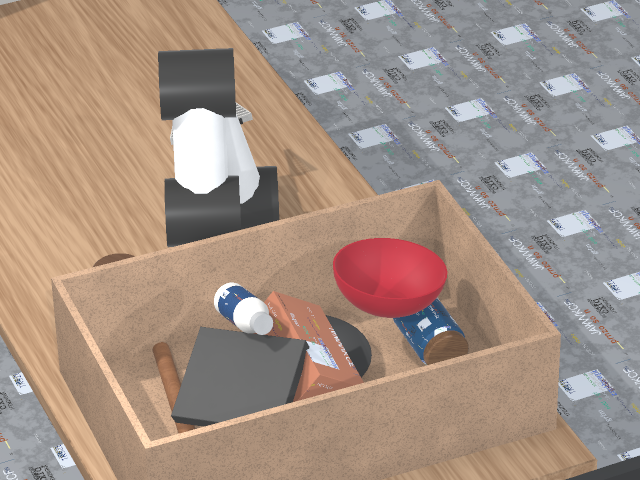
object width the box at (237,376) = 0.5 feet
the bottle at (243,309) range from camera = 12.1 feet
